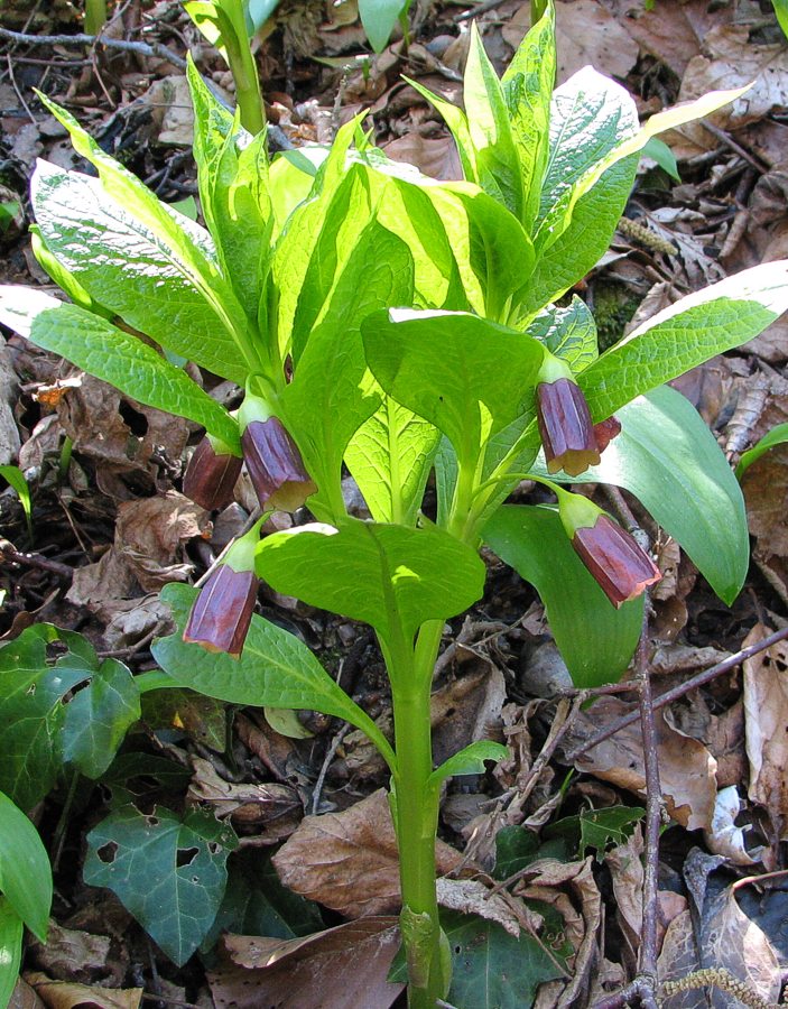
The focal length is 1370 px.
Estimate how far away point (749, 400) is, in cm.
48.3
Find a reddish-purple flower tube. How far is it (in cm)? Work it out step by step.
Pixel: (226, 600)
Edges: (209, 650), (260, 520)
Apparent size = √((260 - 209)² + (650 - 520)²) = 140 px
True size ≈ 2.7 cm
Depth = focal length × true size / apparent size = 1370 × 2.7 / 140 = 26.4 cm
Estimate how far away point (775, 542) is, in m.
0.451
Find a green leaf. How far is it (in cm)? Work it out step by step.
Pixel: (343, 362)
Edges: (309, 506), (379, 225)
Apparent size = √((379 - 309)² + (506 - 225)²) = 290 px
True size ≈ 5.5 cm
Depth = focal length × true size / apparent size = 1370 × 5.5 / 290 = 26.0 cm
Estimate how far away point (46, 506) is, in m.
0.464
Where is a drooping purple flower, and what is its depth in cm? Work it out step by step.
Pixel: (211, 475)
Edges: (209, 510), (212, 440)
Apparent size = √((212 - 209)² + (510 - 440)²) = 70 px
True size ≈ 1.5 cm
Depth = focal length × true size / apparent size = 1370 × 1.5 / 70 = 29.4 cm
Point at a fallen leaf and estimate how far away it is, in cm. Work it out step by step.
Pixel: (351, 860)
Edges: (272, 860), (461, 855)
Apparent size = √((461 - 272)² + (860 - 855)²) = 189 px
True size ≈ 5.1 cm
Depth = focal length × true size / apparent size = 1370 × 5.1 / 189 = 37.0 cm
